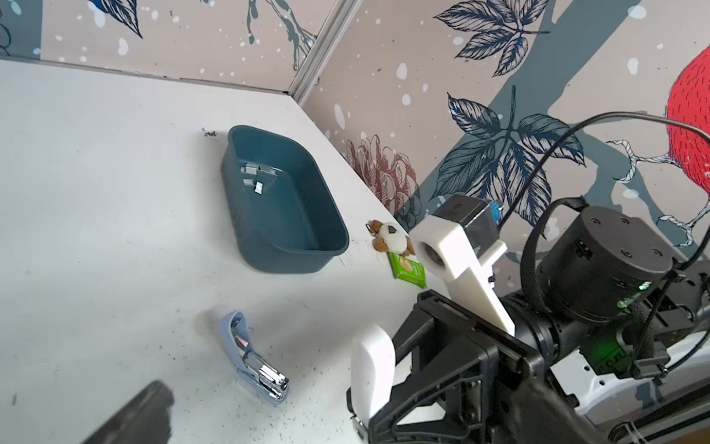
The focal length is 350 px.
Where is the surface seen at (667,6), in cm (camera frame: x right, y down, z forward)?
(47.7, -30.9, 53.1)

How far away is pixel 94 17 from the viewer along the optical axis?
0.51 m

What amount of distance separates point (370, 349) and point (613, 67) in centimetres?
64.5

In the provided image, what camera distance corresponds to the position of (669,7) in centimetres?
53.0

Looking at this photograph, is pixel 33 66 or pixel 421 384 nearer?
pixel 421 384

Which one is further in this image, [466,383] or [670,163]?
[670,163]

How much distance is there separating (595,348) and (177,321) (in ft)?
1.27

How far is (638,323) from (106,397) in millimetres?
430

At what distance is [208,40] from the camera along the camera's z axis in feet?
2.21

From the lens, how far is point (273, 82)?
2.907ft

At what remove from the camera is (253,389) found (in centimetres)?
37.5

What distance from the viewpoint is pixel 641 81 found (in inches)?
22.39

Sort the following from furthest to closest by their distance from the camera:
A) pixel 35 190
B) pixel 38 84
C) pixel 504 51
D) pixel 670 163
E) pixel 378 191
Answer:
pixel 378 191 → pixel 504 51 → pixel 670 163 → pixel 38 84 → pixel 35 190

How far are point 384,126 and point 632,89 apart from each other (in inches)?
18.37

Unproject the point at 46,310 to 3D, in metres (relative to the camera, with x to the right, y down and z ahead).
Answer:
(-0.275, 0.073, 0.303)

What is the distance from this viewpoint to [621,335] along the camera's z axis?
0.28m

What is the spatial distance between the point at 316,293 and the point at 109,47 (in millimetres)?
519

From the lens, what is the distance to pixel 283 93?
0.94 metres

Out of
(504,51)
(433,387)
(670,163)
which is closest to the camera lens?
(433,387)

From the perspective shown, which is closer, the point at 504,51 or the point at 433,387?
the point at 433,387

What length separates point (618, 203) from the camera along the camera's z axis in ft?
2.06

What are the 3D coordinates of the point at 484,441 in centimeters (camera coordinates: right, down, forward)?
(8.1, 12.8, 23.1)

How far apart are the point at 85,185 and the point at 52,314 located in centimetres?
15.8
